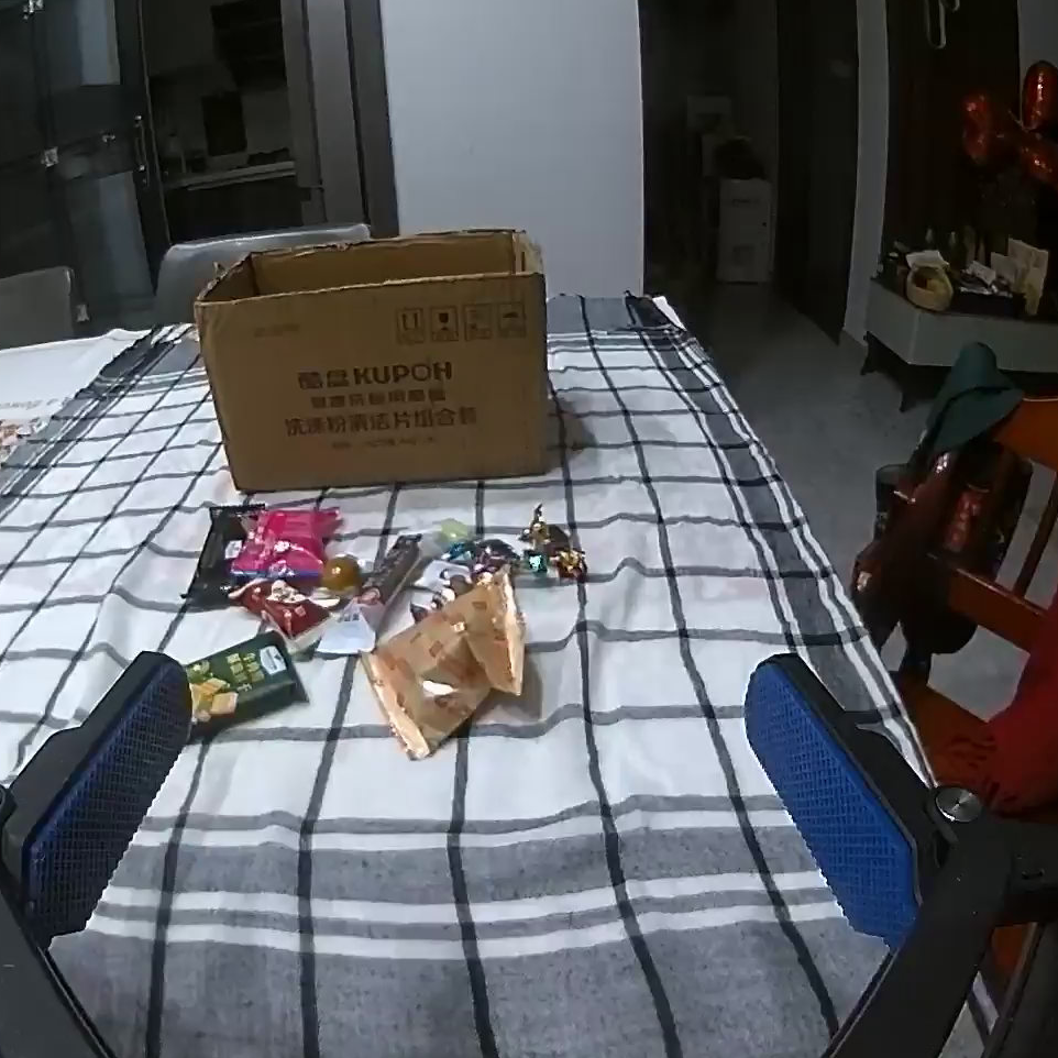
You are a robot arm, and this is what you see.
Any idea how wide the cardboard box near column 388, row 360 is, in centimetres? Number only.
22.8
i need the depth for the checked cloth near column 577, row 916
Report lengths in centimetres. Number only.
21.0
What's the distance to the cardboard box near column 388, row 360 from the camera position, in centimetres? Number only.
44.2
